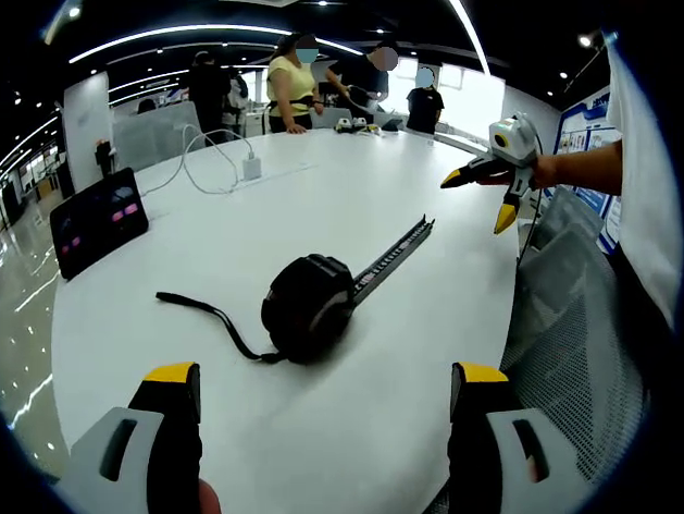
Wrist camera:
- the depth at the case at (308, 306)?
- Roughly 6 in.
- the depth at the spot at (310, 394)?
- Roughly 7 in.
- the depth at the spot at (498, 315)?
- Roughly 10 in.
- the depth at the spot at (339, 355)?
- Roughly 8 in.
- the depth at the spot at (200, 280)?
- Roughly 10 in.
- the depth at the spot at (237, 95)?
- Roughly 83 in.
